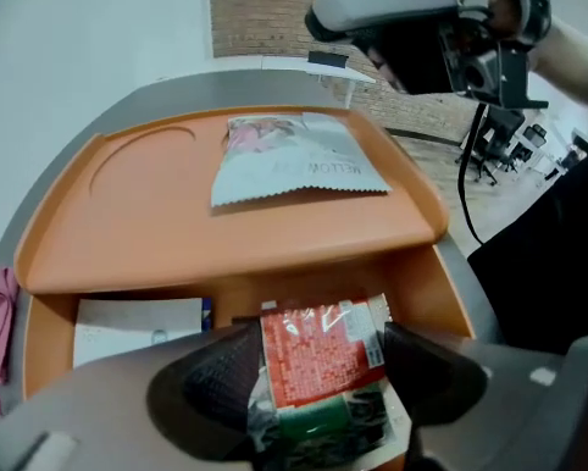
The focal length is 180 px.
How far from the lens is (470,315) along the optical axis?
0.351ft

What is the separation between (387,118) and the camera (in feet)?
5.35

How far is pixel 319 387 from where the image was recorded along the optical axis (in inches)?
3.15

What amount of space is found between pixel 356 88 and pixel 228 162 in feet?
6.33

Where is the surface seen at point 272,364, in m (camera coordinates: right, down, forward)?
(-0.013, 0.070, 0.089)

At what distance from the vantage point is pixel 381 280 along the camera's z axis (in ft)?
0.39

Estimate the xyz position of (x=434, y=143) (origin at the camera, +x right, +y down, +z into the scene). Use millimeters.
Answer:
(1822, -1247, 1861)

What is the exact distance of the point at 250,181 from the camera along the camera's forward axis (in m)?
0.08

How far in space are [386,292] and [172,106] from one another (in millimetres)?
548

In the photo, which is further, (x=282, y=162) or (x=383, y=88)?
(x=383, y=88)

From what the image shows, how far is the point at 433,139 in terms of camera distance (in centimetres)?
181.1

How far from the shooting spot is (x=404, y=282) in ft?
0.33

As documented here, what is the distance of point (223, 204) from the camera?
77mm

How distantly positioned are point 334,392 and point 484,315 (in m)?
0.15

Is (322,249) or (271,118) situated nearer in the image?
(322,249)

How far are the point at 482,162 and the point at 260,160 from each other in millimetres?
2645

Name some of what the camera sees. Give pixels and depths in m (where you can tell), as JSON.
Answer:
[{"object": "white card", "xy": [137, 331]}, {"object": "orange tray", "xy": [118, 220]}, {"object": "white packet", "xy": [295, 159], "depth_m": 0.085}, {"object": "red packet", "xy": [319, 352]}]

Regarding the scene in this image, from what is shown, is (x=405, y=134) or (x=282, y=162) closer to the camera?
(x=282, y=162)
